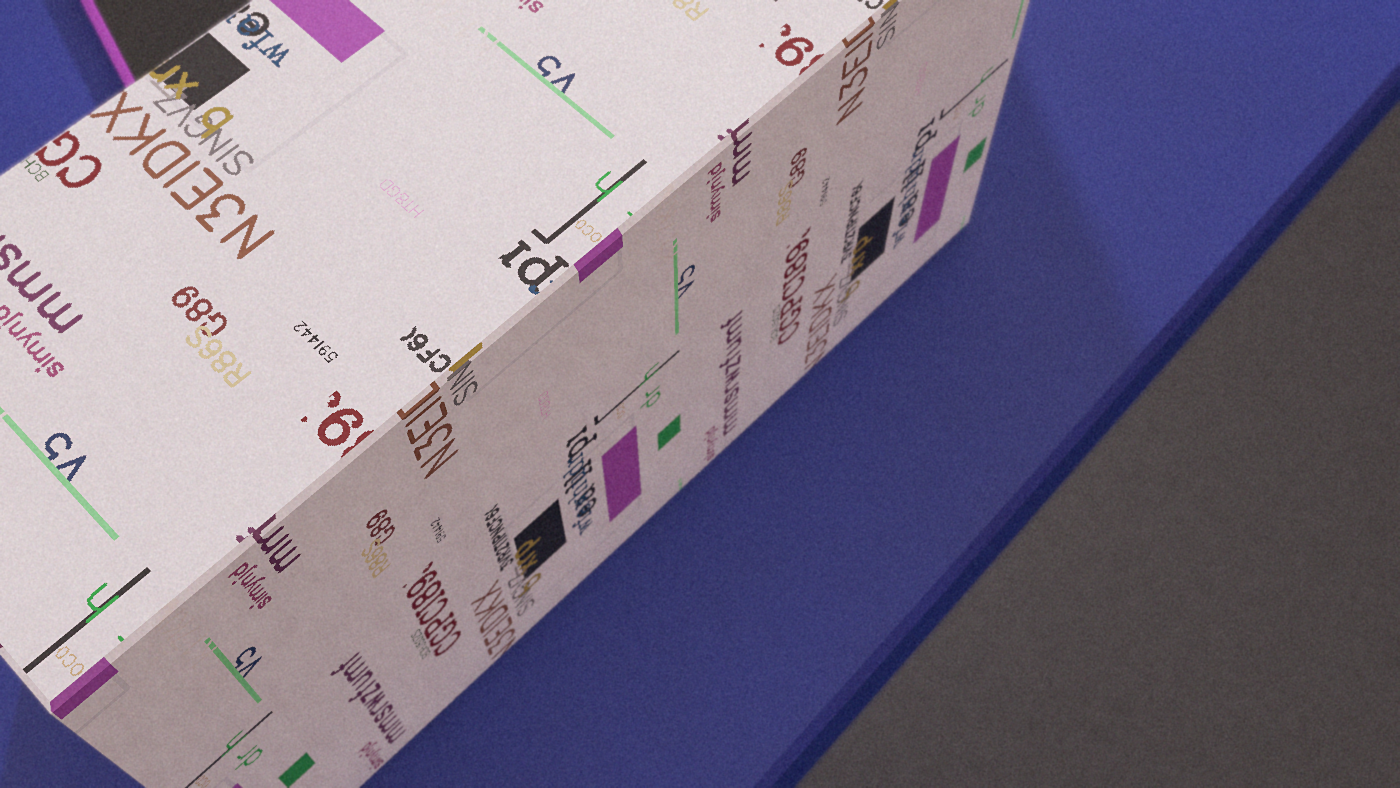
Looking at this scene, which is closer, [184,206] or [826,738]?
[184,206]

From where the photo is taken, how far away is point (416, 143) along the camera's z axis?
0.203 meters

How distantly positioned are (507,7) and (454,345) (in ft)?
0.170

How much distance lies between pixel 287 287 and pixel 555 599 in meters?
0.095

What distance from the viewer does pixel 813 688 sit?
26.8 centimetres

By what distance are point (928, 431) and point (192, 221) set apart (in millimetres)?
143

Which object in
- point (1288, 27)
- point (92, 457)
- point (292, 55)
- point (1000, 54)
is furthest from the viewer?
point (1288, 27)

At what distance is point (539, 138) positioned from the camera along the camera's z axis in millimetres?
204

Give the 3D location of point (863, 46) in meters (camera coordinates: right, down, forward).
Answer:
(0.022, -0.047, 0.216)

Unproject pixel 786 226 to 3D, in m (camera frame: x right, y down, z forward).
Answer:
(0.013, -0.025, 0.238)

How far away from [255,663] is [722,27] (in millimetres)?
102

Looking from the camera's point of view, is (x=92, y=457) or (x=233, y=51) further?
(x=233, y=51)

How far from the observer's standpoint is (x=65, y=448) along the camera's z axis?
0.602 ft

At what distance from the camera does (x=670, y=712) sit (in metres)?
0.266

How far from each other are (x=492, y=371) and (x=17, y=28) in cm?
19.4

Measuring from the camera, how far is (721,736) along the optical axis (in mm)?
264

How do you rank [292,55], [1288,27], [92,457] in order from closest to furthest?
[92,457] < [292,55] < [1288,27]

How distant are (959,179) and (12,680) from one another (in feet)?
0.609

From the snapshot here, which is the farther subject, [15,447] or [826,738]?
[826,738]

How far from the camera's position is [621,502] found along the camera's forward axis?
26.4 cm

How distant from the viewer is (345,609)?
0.687ft

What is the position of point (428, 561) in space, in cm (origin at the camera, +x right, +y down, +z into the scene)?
(-3.8, 2.3, 22.0)

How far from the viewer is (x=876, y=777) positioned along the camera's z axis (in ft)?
3.098
